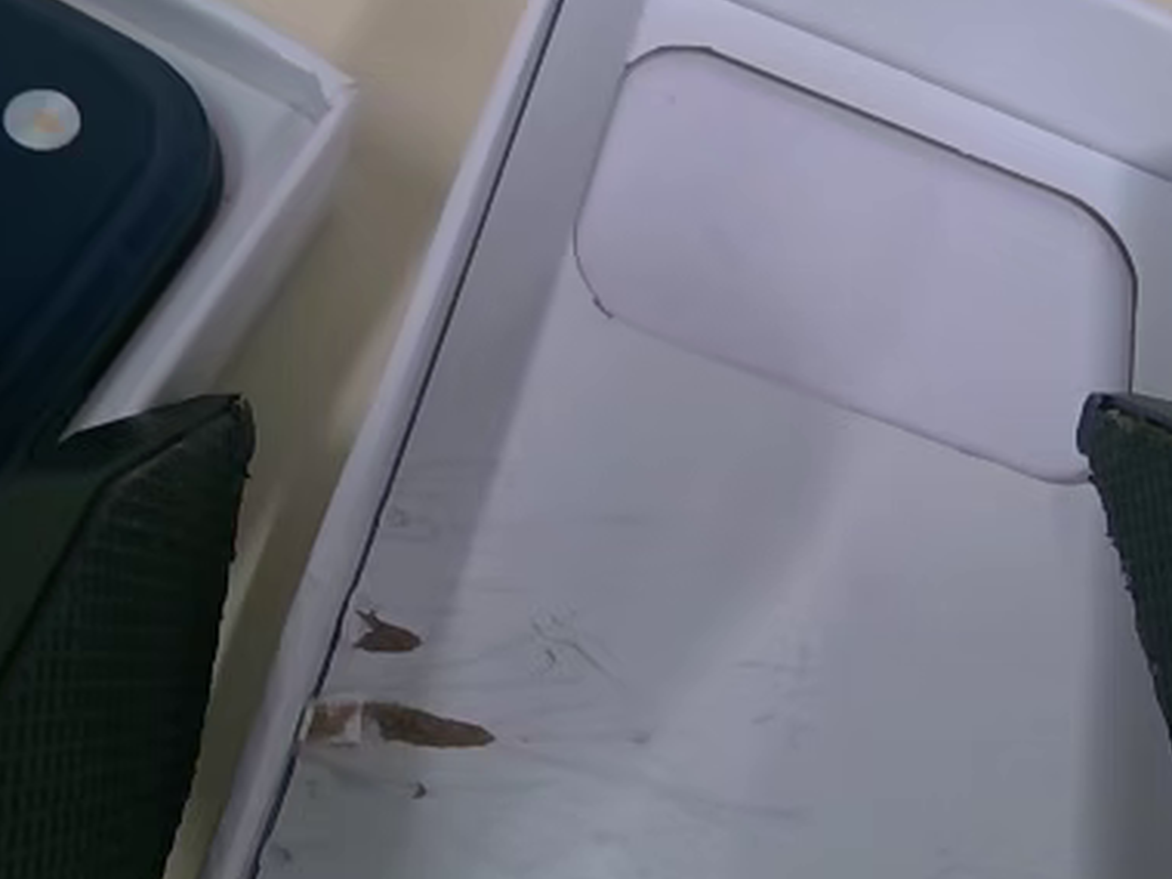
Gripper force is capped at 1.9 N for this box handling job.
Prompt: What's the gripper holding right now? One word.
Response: Nothing

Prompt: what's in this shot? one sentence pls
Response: A wrist-camera view of an open white box with a rounded rectangular recess and some torn brown patches, next to another white box part holding a dark blue phone-like item.

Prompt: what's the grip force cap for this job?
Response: The grip force cap is 1.9 N.

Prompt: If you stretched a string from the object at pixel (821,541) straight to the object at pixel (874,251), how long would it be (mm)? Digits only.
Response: 42

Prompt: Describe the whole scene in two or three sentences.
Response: Two dark, textured gripper fingers come in from the left and right edges over a white box interior that has a rounded rectangular recess and scuffed, torn brown spots. To the left, a second white box part holds a dark blue, round-cornered item with a small round light-coloured spot. Both sit on a beige surface.

